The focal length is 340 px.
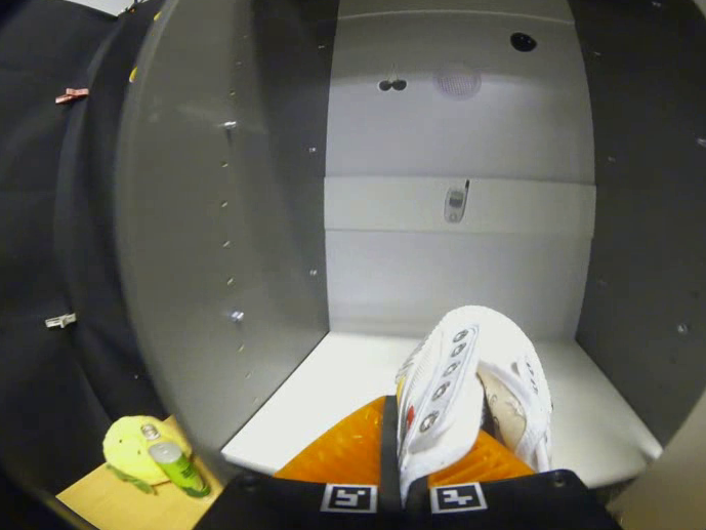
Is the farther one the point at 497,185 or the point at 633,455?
the point at 497,185

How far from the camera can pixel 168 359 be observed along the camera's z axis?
0.178 metres

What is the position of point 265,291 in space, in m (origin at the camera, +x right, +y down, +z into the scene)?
(-0.080, 0.028, 0.300)

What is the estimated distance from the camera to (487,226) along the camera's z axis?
1.242 feet

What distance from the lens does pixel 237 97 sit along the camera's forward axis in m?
0.218

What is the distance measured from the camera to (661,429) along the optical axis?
14.7cm

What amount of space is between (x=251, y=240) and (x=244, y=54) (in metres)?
0.177

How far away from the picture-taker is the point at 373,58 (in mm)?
369

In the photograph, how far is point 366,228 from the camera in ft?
1.382

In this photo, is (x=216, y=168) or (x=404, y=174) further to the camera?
(x=404, y=174)

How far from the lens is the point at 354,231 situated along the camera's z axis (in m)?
0.427

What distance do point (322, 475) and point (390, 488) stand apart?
0.021 meters

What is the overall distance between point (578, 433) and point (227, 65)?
16.93 inches

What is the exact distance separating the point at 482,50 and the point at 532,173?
204 mm

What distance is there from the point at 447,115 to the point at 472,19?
182mm

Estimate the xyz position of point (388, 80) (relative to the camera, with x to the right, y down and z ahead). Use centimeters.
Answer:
(3.6, -27.2, 37.1)

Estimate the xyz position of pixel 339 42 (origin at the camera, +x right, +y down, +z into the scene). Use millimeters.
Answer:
(-35, -353, 372)

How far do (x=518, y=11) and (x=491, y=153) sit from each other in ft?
0.872

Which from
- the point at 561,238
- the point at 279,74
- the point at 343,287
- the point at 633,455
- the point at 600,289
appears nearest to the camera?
the point at 633,455

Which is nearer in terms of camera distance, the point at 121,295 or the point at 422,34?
the point at 121,295

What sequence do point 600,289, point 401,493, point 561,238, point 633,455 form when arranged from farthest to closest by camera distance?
point 561,238, point 600,289, point 633,455, point 401,493

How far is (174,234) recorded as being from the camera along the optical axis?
0.605 ft

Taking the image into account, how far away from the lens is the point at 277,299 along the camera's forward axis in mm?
321
